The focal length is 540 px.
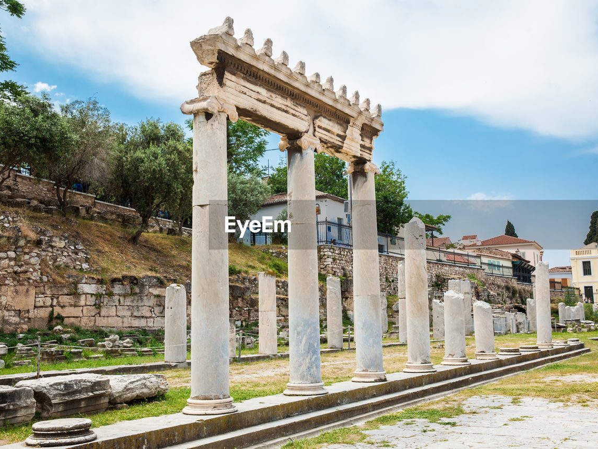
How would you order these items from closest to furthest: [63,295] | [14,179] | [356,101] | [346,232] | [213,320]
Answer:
[213,320] → [356,101] → [63,295] → [14,179] → [346,232]

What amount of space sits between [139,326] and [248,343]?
168 inches

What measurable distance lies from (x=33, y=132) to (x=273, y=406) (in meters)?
17.0

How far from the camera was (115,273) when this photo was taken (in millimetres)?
20945

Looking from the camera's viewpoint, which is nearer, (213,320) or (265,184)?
(213,320)

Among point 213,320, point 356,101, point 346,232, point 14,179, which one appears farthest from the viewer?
point 346,232

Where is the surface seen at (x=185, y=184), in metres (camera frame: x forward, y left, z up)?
(25.83, 5.45, 1.92)

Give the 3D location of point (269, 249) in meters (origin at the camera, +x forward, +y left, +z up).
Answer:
(31.67, 1.77, -1.49)

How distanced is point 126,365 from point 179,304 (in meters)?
2.43

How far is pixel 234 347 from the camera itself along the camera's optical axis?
16967 millimetres

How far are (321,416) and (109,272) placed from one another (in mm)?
14957

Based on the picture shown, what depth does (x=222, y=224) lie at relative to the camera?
24.2 ft

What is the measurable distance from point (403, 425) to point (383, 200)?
36.7 meters

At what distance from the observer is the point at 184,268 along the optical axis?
25.0m

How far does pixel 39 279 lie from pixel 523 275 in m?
47.8

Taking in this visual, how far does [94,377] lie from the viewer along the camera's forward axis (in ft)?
26.5

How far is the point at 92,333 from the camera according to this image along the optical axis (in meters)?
18.8

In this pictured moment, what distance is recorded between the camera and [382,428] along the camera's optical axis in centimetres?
788

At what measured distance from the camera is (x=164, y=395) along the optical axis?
9543 mm

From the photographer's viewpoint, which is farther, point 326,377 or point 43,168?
point 43,168

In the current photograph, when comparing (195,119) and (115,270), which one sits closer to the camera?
(195,119)

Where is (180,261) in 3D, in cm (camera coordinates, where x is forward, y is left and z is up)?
(2542, 559, -174)

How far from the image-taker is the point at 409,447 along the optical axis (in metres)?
6.52
